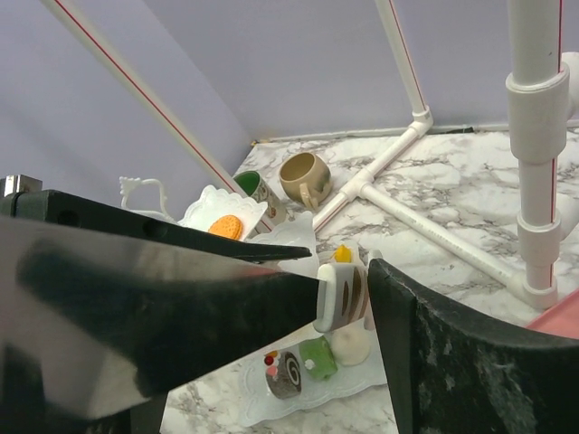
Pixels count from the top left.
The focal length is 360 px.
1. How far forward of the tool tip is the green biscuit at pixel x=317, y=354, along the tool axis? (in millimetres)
About 91 mm, forward only.
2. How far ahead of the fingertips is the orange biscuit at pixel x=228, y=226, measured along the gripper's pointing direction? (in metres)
Something like 0.169 m.
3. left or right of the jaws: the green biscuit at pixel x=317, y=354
Right for the green biscuit at pixel x=317, y=354.
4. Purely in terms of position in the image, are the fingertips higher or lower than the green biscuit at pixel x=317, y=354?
The fingertips are higher in the image.
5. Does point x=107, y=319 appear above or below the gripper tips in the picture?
Point x=107, y=319 appears below the gripper tips in the picture.
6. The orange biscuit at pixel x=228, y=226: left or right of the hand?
From what I can see, left.
